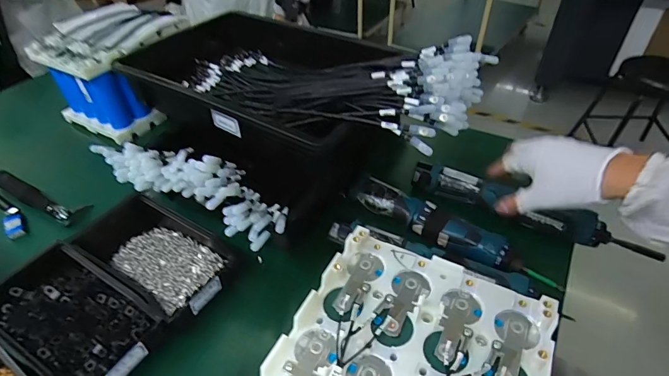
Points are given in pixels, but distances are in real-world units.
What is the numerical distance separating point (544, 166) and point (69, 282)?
55.2 cm

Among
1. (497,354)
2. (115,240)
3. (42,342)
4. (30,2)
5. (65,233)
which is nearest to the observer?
(497,354)

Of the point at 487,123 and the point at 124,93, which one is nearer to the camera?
the point at 124,93

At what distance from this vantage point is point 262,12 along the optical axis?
103.4 cm

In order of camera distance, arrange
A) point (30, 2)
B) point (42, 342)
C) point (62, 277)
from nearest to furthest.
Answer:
point (42, 342) < point (62, 277) < point (30, 2)

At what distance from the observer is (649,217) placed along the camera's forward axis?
0.382m

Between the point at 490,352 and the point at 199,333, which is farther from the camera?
the point at 199,333

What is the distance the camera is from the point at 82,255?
459 mm

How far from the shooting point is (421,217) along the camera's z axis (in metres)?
0.538

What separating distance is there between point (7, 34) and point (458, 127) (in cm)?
131.4

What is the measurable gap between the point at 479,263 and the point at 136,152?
45.0cm

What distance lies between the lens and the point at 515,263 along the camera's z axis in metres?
0.491

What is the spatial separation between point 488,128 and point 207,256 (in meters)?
1.999

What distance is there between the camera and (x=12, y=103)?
107.6 cm

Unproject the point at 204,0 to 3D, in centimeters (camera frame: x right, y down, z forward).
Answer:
(-34.0, -49.1, 103.8)

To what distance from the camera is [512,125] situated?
2.177 metres

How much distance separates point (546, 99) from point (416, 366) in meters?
2.520

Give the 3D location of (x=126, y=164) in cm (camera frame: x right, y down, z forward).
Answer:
(-26.2, -2.9, 49.8)

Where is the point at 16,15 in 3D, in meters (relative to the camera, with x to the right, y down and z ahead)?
(-0.888, -0.481, 1.103)

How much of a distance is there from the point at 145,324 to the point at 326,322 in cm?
23.0

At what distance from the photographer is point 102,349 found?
0.404 meters

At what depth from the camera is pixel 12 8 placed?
109.1 centimetres

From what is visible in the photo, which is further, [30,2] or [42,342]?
[30,2]
